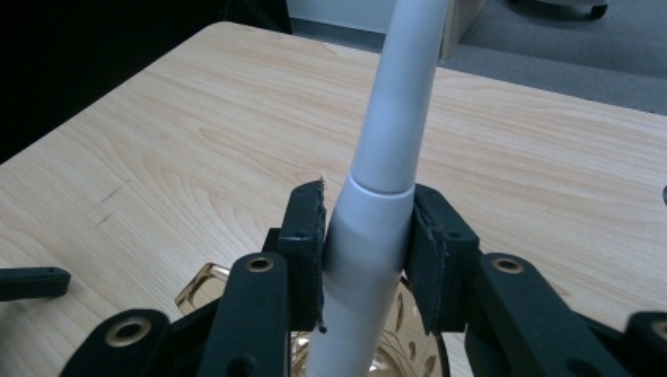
Which of the surface at 565,261 and the white toothbrush handle near 389,148 is at the front, depth-wise?
A) the white toothbrush handle near 389,148
B) the surface at 565,261
A) the white toothbrush handle near 389,148
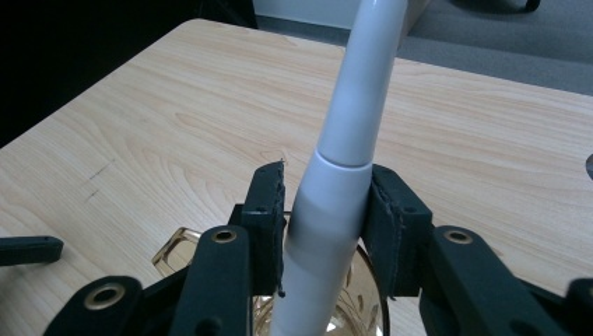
Which of the mug near 183,247 and the white toothbrush handle near 343,161 is at the front, depth-wise?
A) the white toothbrush handle
B) the mug
A) the white toothbrush handle
